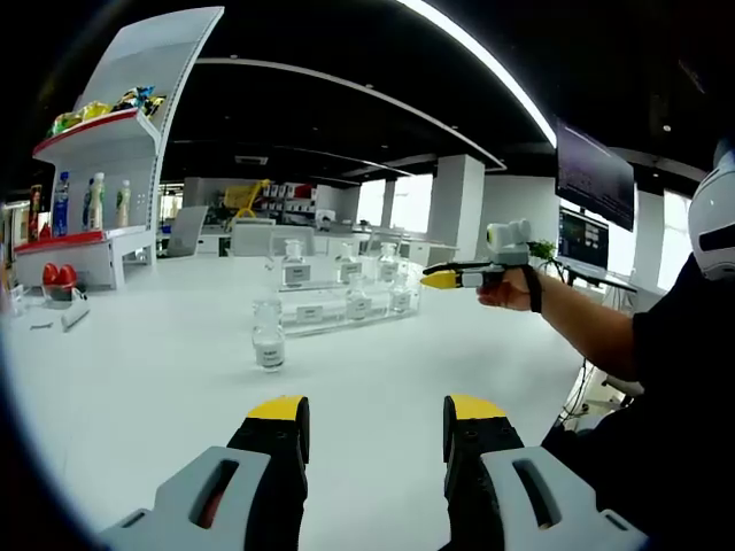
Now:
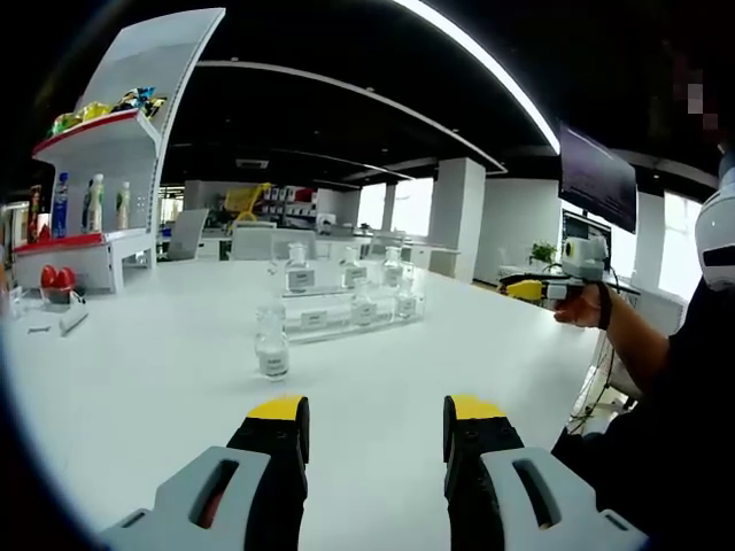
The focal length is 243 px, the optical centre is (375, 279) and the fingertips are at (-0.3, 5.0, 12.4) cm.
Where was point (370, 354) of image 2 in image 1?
[364, 347]
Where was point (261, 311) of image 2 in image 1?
[257, 304]
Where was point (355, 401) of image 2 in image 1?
[349, 392]
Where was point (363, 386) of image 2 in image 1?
[357, 378]
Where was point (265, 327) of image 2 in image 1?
[262, 320]
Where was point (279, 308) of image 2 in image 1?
[276, 302]
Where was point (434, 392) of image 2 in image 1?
[429, 386]
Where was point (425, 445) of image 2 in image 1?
[422, 442]
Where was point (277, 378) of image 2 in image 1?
[273, 369]
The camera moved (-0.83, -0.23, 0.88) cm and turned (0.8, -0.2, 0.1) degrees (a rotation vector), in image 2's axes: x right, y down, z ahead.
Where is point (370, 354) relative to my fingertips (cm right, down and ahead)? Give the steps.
Same point in image 1: (364, 347)
Lens distortion: small
With the camera's turn undone = (364, 347) rotated by (-0.8, 0.2, -0.1) degrees = (365, 351)
Shift in x = 365 - 370 = -5 px, too small to triangulate
Estimated depth ≈ 38.1 cm
Right of the camera ≈ -0.8 cm
Down from the camera ≈ 12.1 cm
From the fingertips = (right, down, depth) - fingertips = (-0.8, 12.1, 38.1) - (-0.3, 5.0, 12.4) = (-0.5, 7.1, 25.7) cm
Between the fingers? no
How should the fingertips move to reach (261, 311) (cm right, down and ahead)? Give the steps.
Same point in image 1: (257, 304)
Lens distortion: small
With the camera's turn undone = (257, 304) rotated by (-0.8, 0.2, -0.1) degrees = (258, 308)
Shift in x = 258 - 261 = -3 px, too small to triangulate
Estimated depth ≈ 26.7 cm
Right of the camera ≈ -13.7 cm
Down from the camera ≈ 3.9 cm
From the fingertips = (right, down, depth) - fingertips = (-13.7, 3.9, 26.7) - (-0.3, 5.0, 12.4) = (-13.4, -1.1, 14.3) cm
Between the fingers? no
